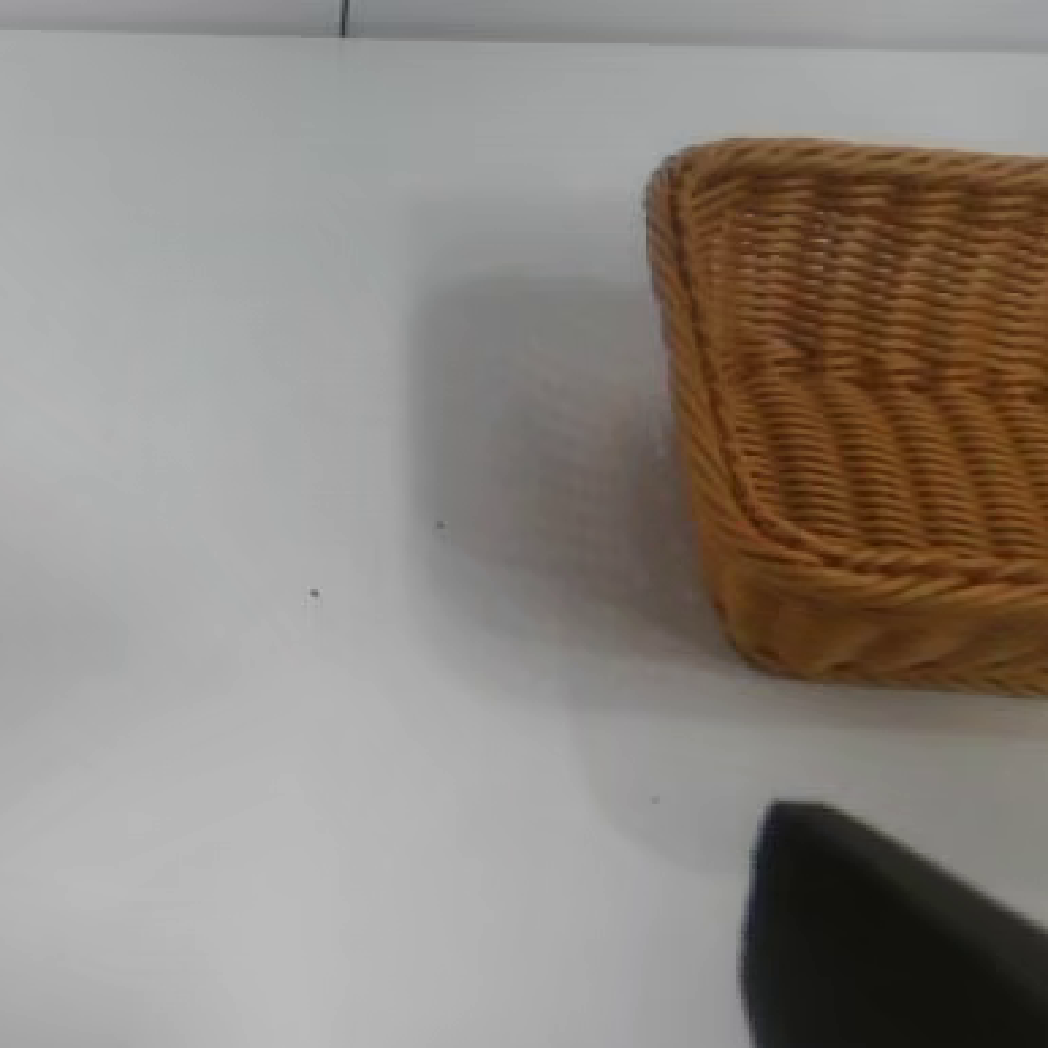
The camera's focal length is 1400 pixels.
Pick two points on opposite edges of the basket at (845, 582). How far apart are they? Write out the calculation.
Physical size ~ 18.1 cm
Edges: (908, 147), (908, 685)
Size in the image = 685 - 147 = 538 px
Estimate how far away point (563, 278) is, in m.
0.562
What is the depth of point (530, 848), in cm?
40.6
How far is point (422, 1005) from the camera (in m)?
0.375
